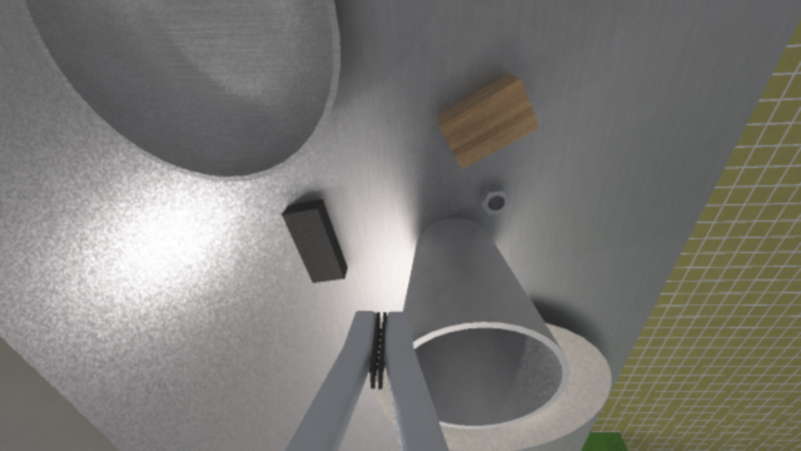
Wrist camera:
Q: From the wrist camera view, is the cup on the gripper's left side?
[a] No
[b] Yes
A: [a] No
Q: left or right for the block at (316, 241)
[a] right
[b] left
A: [b] left
Q: Give me the side offset to the bowl at (198, 77), measured from the fingertips.
[a] 10 cm right
[b] 10 cm left
A: [b] 10 cm left
Q: For alignment with the block at (488, 120), how much vertical motion in the tool frame does the gripper need?
[a] 7 cm up
[b] 7 cm down
A: [a] 7 cm up
Q: Estimate how much forward motion is left before the fingertips draw level with the bowl at (198, 77).
[a] 13 cm
[b] 9 cm
A: [b] 9 cm
Q: By how much should the gripper move forward to bring its tips level with the block at (488, 120)?
[a] 7 cm
[b] 5 cm
A: [a] 7 cm
Q: How should I move, left or right, to get my gripper in line with point (615, 59)?
[a] right
[b] left
A: [a] right
Q: The block at (488, 120), relative to the gripper: left side or right side?
[a] right
[b] left
A: [a] right
